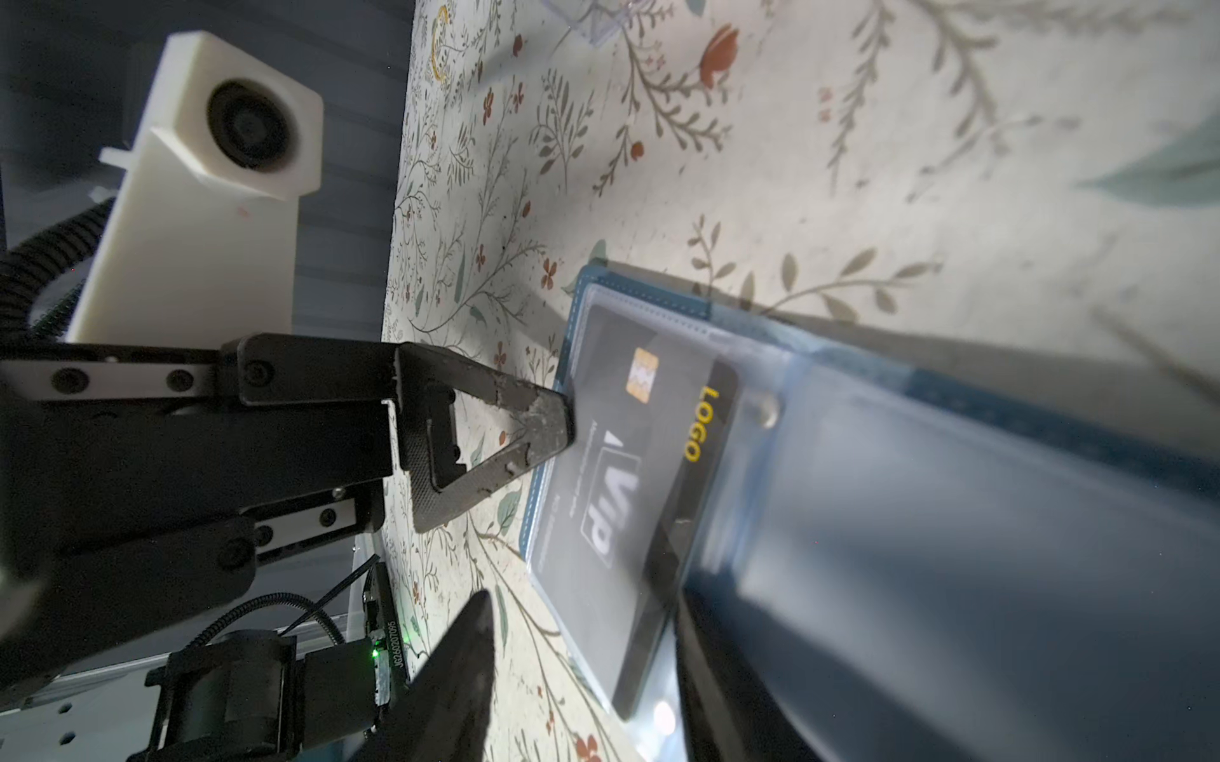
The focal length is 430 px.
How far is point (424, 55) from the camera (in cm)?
38.4
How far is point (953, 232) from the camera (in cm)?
6.3
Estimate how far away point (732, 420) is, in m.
0.082
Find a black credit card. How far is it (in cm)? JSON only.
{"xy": [650, 385], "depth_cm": 10.1}
